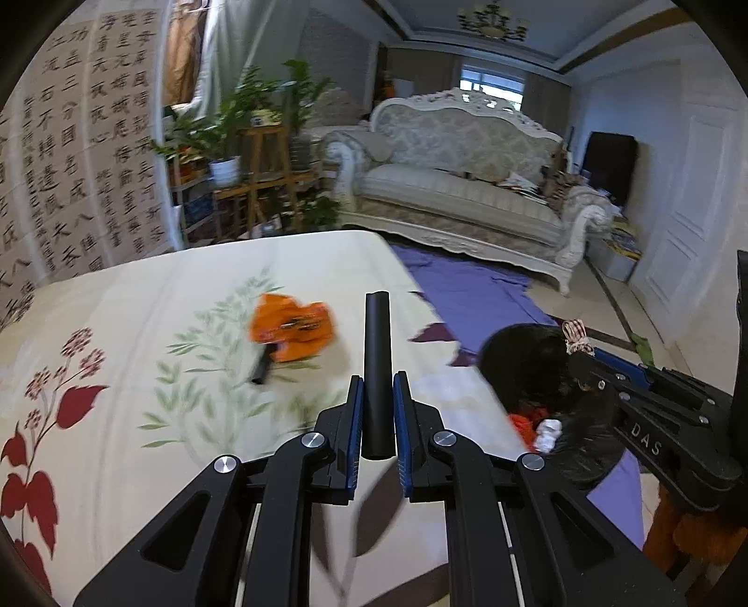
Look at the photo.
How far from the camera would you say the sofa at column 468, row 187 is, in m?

1.492 m.

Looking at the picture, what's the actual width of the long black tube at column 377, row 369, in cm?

The long black tube at column 377, row 369: about 1.2 cm.

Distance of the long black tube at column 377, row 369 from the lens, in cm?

Estimated at 12.3 cm.

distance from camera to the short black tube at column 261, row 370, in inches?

I'd estimate 8.6 in.

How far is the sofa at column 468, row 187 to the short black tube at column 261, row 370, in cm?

approx 161.8 cm

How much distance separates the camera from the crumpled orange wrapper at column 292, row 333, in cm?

22.9 cm from the camera.

